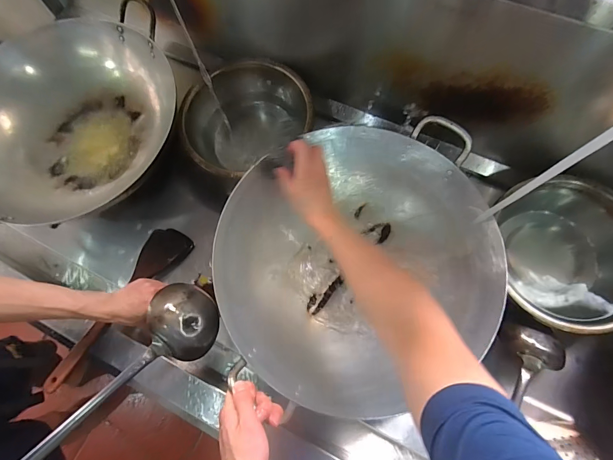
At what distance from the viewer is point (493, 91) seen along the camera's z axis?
57.7 centimetres

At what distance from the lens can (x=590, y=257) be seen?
26.78 inches

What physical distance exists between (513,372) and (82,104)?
1.089m

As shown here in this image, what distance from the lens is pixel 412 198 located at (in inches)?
27.40

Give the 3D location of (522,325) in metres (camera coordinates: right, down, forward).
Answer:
(0.381, 0.169, 0.600)

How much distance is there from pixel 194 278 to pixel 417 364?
0.551 meters

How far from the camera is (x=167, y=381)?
2.150ft

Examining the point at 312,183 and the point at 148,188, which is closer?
the point at 312,183

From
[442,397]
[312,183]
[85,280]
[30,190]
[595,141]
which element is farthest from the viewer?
[85,280]

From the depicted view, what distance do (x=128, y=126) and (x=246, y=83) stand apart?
319 millimetres

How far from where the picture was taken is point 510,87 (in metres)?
0.553

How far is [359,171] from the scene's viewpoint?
28.08 inches

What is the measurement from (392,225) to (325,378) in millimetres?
338

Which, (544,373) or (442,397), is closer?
(442,397)

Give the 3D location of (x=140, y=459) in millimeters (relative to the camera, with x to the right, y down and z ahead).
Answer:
(-662, 914, 1353)

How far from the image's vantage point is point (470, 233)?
0.632m

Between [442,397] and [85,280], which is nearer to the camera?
[442,397]

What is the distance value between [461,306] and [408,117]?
395 mm

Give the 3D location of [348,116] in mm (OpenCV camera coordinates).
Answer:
(103, -276, 822)

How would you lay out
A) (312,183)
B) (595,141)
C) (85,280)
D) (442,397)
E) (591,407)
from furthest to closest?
(85,280) → (591,407) → (312,183) → (595,141) → (442,397)

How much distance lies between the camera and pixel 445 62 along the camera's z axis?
23.25 inches

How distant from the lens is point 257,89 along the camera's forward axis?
0.757m

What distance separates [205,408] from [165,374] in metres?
0.106
